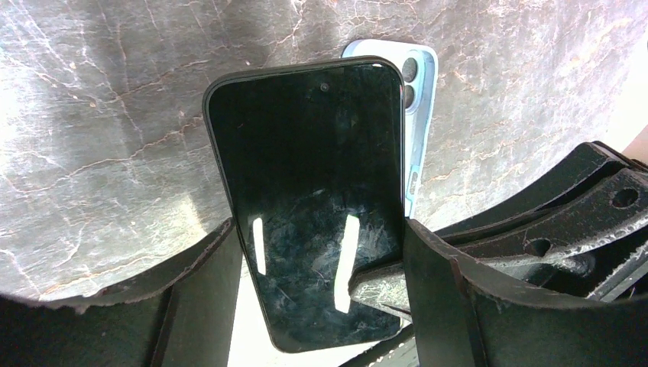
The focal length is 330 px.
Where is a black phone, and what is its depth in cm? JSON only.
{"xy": [304, 120], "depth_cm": 12.1}
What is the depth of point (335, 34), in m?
0.182
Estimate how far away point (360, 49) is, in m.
0.193
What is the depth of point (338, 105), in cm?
12.0
